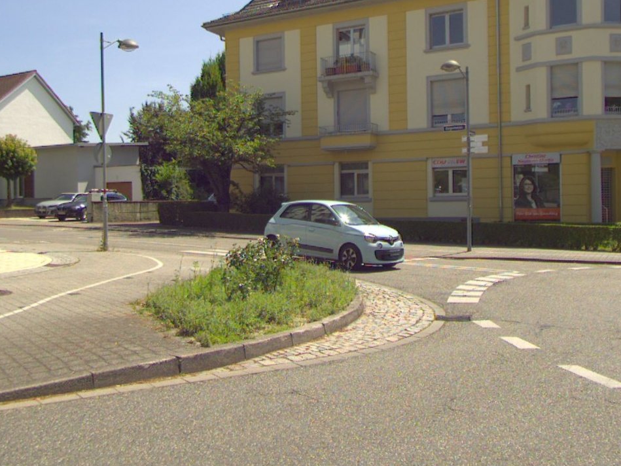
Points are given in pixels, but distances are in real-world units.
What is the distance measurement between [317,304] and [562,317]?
3347 millimetres

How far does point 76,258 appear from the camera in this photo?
44.0 feet

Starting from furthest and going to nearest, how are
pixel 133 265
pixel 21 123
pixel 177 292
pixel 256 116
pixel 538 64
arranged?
1. pixel 21 123
2. pixel 256 116
3. pixel 538 64
4. pixel 133 265
5. pixel 177 292

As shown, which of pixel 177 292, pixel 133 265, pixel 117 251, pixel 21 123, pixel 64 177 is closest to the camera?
pixel 177 292

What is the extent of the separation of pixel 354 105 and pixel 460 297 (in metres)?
22.0

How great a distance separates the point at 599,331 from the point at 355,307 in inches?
116

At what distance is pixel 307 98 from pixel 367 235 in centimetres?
1880

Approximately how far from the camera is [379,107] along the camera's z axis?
30.9 metres

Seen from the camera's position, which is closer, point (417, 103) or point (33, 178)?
point (417, 103)

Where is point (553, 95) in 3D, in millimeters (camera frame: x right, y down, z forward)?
(12281, -6713, 33721)

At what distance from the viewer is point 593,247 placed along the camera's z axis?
2059cm

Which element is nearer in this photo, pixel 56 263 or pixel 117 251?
pixel 56 263

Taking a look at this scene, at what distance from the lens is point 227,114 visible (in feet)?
106

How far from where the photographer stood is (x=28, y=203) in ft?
123

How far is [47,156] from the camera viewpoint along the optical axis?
41.4 metres

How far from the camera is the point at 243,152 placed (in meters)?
27.8

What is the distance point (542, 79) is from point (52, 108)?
36390mm

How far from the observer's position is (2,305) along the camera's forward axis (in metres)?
7.73

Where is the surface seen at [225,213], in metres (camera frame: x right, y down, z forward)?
(-3.74, -0.81, 27.90)

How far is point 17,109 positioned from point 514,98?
1362 inches

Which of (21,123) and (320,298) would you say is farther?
(21,123)

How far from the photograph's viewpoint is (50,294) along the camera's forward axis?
337 inches

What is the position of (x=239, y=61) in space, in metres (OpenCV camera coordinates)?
(-3.81, -8.80, 33.96)
